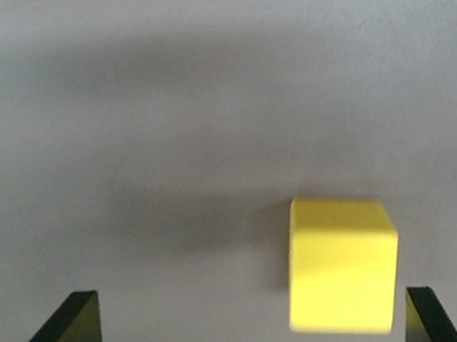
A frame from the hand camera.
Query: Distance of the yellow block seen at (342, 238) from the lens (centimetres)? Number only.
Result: 24
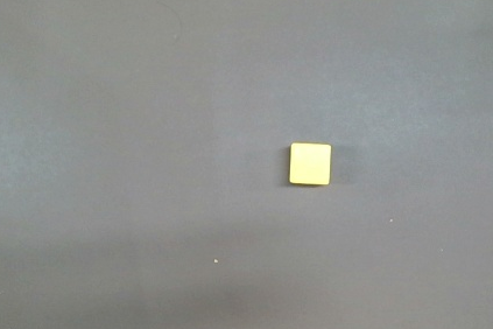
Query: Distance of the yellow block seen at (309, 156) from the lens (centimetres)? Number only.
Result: 56
